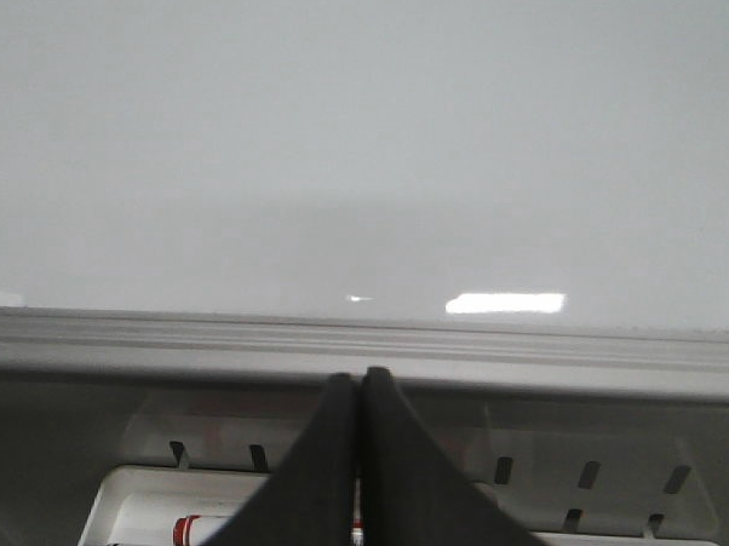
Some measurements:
Question: If I drew a straight line from the surface at (177, 136) to the surface at (230, 32), how long would it be?
Answer: Approx. 0.038 m

Question: The surface at (168, 96) — depth?
Answer: Approx. 0.194 m

Question: Depth estimate for the surface at (667, 509), please.
Answer: Approx. 0.286 m

Question: Tell me the distance from the viewpoint to the surface at (483, 119).
Answer: Approx. 0.187 m

Question: From where this photo was taken, how far away is the surface at (659, 331)?
Answer: Approx. 0.182 m

Question: What's the depth of the surface at (230, 32) in this frame?
Answer: Approx. 0.192 m

